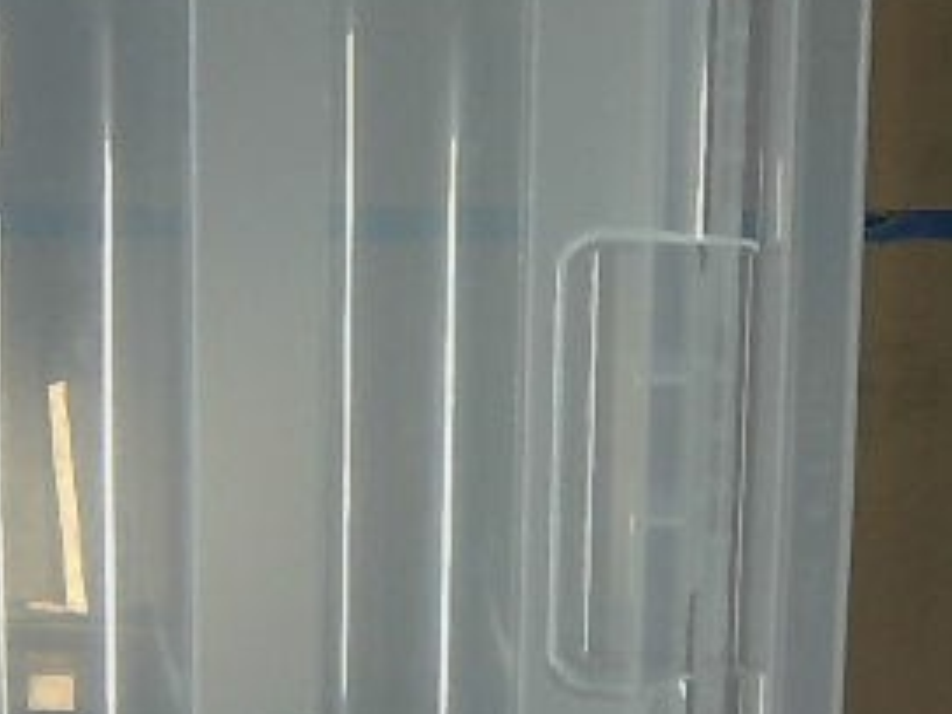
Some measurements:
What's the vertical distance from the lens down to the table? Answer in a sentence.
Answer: It's 47.0 cm up.
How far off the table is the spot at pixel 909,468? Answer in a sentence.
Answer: Its height is 0.0 cm.
